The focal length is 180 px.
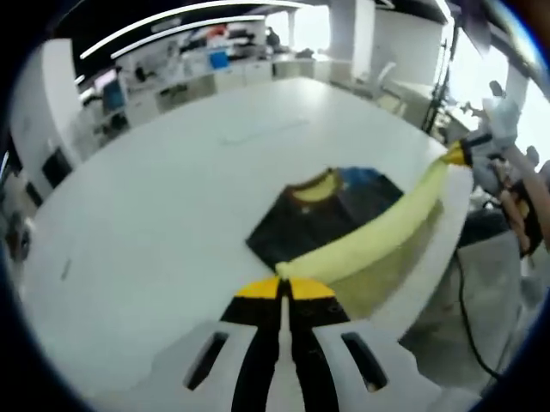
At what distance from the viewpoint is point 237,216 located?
323 mm

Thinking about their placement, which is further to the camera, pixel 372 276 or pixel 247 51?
pixel 247 51

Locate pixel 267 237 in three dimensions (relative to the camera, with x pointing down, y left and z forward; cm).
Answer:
(5.7, 2.3, 28.5)

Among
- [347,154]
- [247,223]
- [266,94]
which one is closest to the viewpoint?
[247,223]

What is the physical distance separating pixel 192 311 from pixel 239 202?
21.4cm

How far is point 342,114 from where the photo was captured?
2.026 ft

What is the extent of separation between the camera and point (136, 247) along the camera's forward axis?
0.270 metres

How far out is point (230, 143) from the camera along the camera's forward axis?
1.579ft

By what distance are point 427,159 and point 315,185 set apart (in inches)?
17.07

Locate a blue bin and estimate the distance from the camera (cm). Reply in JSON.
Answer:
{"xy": [217, 59], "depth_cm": 165.9}

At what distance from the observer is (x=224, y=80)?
5.862 ft

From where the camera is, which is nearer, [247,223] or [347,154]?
[247,223]

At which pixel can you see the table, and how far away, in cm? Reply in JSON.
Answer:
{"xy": [155, 198], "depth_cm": 35.2}

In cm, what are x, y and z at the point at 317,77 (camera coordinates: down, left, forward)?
(-202.2, -58.2, 246.0)

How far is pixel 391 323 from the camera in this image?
7.45 inches

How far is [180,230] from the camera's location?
0.989ft

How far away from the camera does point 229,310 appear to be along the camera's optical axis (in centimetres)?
7.5

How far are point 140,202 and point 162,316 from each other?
10.90 inches

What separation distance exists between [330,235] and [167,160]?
1.565 feet
